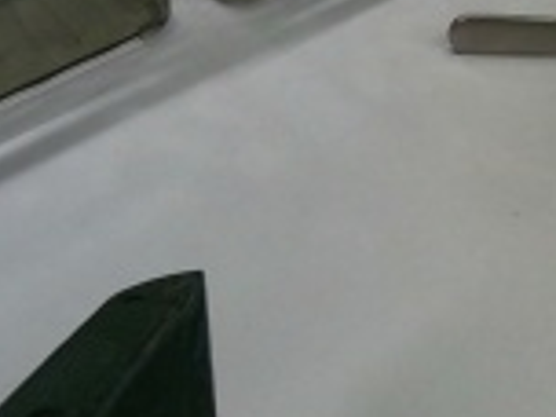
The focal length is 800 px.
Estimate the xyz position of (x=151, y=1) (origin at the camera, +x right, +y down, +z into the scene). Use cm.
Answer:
(-3.4, -5.8, 23.8)

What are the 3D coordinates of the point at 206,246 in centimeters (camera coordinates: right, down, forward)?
(-1.6, 1.0, 20.0)

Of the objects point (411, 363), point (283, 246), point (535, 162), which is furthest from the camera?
point (535, 162)

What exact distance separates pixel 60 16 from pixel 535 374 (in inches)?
5.92

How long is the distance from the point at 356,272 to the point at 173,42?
95 millimetres

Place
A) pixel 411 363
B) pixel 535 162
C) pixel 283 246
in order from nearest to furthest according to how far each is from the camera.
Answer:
pixel 411 363, pixel 283 246, pixel 535 162

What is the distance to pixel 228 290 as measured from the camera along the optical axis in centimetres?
19.2

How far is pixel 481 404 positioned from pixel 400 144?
0.267 ft

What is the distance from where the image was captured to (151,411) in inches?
3.17

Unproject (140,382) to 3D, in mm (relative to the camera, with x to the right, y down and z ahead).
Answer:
(-13, 17, 78)

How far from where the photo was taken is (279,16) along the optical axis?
0.257m

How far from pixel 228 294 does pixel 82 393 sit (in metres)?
0.118

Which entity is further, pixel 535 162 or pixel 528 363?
pixel 535 162

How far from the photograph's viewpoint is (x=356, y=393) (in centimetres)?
17.6

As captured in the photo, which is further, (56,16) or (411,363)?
(56,16)

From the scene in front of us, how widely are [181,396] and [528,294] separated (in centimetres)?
12.9

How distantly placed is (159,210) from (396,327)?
67 millimetres

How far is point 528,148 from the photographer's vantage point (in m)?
0.227

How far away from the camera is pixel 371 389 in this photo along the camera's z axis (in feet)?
0.580

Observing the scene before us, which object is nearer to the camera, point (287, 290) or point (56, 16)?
point (287, 290)

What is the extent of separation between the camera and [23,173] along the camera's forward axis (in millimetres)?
212

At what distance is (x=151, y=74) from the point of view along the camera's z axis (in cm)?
23.7

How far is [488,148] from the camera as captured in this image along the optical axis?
22.6 cm
